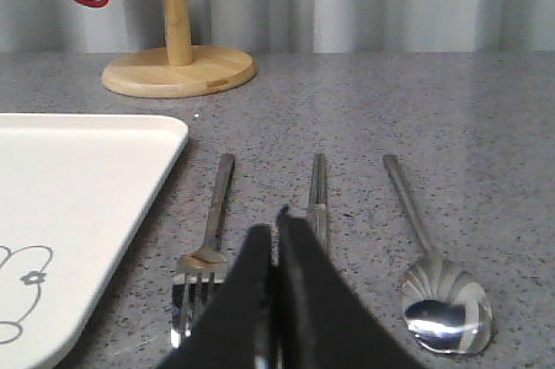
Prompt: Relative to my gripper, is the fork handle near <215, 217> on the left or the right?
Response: left

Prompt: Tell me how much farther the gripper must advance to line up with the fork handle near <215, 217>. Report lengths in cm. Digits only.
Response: 19.6

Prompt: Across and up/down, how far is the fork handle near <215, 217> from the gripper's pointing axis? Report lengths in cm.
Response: left 3.4; down 10.8

